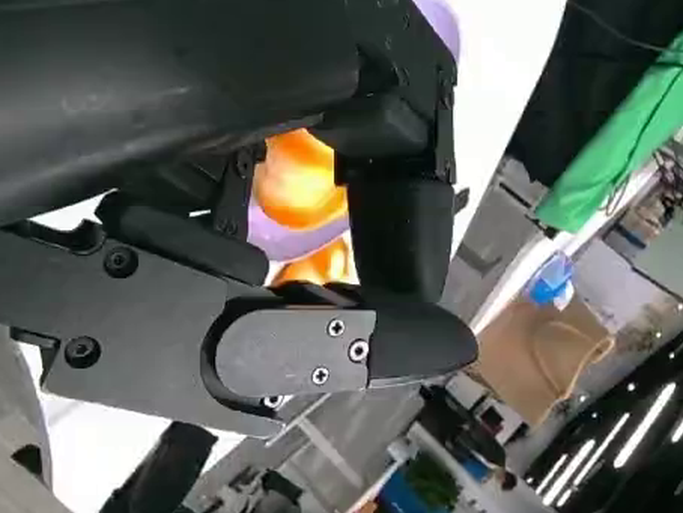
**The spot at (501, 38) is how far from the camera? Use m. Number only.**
0.496

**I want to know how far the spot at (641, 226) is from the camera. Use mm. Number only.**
6302

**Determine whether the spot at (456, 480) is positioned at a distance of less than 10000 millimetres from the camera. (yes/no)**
Yes

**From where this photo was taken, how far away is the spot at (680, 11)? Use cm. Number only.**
67.0

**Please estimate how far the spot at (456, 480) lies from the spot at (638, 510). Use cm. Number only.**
156.9

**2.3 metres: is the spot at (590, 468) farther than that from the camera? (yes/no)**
Yes

